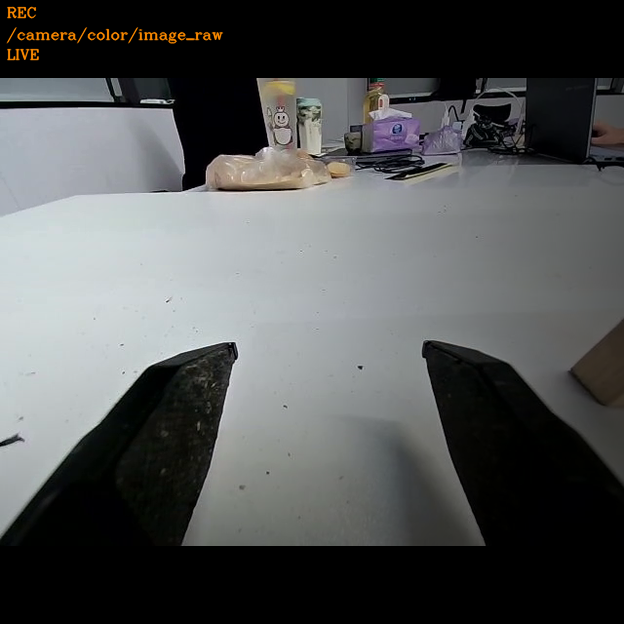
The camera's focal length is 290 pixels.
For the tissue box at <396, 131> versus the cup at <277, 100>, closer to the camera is the cup.
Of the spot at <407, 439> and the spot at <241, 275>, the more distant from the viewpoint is the spot at <241, 275>.
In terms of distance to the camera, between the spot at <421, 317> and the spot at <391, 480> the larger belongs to the spot at <421, 317>.
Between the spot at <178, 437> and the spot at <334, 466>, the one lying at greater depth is the spot at <334, 466>.
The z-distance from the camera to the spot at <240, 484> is 9 centimeters.
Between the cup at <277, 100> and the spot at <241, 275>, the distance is 54 centimeters.
